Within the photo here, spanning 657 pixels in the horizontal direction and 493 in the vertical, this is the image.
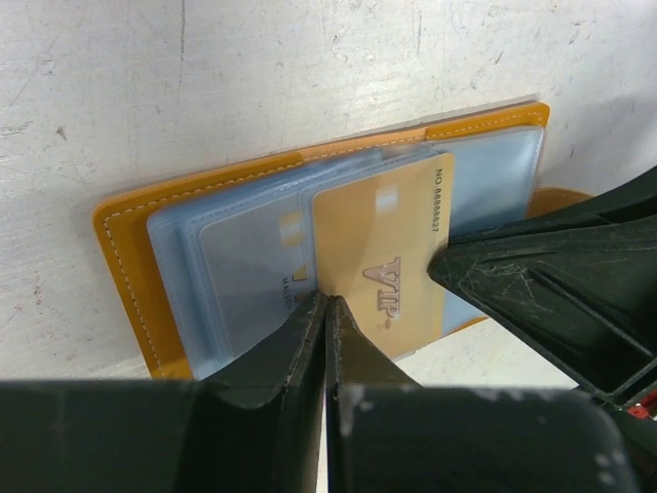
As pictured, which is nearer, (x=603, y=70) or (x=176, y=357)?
(x=176, y=357)

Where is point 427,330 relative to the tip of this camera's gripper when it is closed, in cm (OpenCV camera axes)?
(4.4, 1.7, 4.2)

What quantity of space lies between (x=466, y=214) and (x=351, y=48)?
0.078 meters

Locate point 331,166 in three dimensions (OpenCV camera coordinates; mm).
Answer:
(1, -24, 133)

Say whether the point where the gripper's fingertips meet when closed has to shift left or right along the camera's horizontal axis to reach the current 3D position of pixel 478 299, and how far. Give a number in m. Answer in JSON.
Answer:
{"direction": "right", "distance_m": 0.058}

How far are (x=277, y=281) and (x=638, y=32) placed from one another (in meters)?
0.177

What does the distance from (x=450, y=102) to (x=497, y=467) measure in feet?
0.458

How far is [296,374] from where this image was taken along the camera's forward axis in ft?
0.263

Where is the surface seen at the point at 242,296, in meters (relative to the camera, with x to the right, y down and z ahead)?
(-0.026, 0.015, 0.134)

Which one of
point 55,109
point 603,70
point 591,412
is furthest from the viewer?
point 603,70

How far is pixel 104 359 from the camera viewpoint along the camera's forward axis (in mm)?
136

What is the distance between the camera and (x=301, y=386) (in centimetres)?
7.3

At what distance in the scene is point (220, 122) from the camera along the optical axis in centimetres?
11.7

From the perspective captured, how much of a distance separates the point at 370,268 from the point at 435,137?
0.165 ft

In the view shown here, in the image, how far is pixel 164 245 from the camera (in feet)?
0.386

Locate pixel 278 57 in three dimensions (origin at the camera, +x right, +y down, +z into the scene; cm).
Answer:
(-1.3, -4.9, 11.6)

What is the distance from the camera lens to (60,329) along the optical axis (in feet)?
0.409

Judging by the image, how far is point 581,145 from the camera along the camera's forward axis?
19.6cm

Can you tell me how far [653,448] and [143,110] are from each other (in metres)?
0.448

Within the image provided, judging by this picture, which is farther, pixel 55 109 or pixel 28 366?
pixel 28 366

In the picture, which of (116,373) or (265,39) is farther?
(116,373)

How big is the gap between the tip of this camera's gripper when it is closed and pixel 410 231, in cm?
3.9

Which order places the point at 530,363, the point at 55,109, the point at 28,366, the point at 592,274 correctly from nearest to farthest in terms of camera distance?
the point at 55,109, the point at 28,366, the point at 592,274, the point at 530,363

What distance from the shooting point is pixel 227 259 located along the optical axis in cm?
12.5

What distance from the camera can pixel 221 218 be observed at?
119 mm

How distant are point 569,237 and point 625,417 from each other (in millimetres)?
325

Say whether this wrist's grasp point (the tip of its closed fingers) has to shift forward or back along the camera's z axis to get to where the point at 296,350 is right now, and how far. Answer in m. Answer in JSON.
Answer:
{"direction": "back", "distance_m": 0.057}
